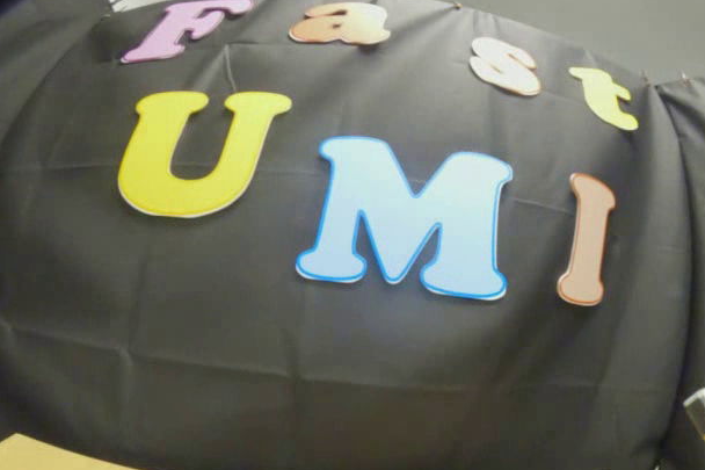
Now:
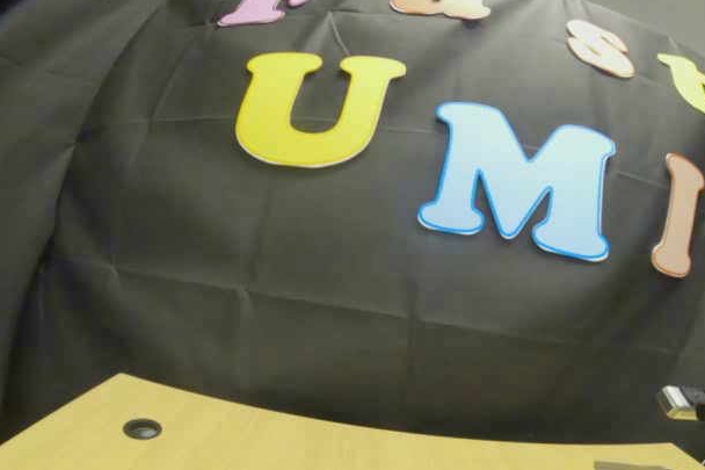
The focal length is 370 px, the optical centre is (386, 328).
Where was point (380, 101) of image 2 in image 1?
[261, 141]
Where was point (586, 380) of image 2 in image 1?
[494, 424]
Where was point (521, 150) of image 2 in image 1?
[407, 184]
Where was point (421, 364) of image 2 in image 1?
[309, 423]
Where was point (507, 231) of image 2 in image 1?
[391, 275]
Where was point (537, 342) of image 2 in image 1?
[434, 391]
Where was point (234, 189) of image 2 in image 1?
[115, 243]
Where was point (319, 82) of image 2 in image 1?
[202, 123]
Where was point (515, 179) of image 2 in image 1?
[400, 217]
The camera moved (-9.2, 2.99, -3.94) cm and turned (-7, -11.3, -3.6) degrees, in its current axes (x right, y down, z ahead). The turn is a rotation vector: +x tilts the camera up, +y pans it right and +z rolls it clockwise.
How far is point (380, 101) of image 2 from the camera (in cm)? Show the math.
In image 1: (261, 141)
Lens distortion: too large to triangulate
Depth ≈ 67.0 cm
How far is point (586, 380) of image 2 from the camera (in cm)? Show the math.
In image 1: (494, 424)
Lens distortion: too large to triangulate
Depth ≈ 75.9 cm
